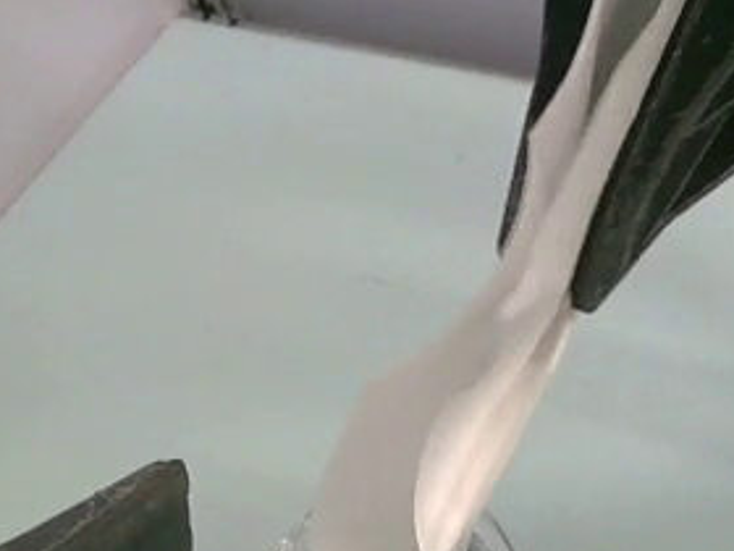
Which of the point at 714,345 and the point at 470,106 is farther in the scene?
the point at 470,106

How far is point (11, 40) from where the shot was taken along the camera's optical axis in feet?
2.75

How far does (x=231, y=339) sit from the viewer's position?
73.6cm

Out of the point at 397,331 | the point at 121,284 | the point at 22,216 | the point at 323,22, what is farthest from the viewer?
the point at 323,22

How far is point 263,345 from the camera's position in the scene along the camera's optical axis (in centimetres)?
72.9

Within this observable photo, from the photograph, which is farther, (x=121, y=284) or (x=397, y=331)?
(x=121, y=284)

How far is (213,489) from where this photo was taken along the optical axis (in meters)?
0.66

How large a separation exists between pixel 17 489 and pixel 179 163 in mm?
303

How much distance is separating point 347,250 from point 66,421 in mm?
230

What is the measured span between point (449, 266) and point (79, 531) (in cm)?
64.6

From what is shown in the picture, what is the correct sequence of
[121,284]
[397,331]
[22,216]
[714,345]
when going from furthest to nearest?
[22,216] > [121,284] > [397,331] > [714,345]

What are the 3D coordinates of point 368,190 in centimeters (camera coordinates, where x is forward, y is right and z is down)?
(82.0, 0.3, -6.6)

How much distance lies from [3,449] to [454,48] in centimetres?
53.7

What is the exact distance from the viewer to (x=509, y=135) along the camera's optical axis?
2.762 feet

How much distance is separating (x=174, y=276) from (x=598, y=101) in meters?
0.62

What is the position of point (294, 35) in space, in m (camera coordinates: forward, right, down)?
(1.052, -0.068, -0.235)

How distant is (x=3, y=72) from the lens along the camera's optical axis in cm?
83.5

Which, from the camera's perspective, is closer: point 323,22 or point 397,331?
point 397,331

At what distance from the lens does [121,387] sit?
28.35 inches

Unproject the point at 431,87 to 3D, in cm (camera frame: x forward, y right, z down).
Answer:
(89.3, 5.7, -15.9)

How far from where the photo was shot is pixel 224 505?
64.8cm

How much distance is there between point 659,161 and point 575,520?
0.45 metres

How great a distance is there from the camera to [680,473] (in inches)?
24.22
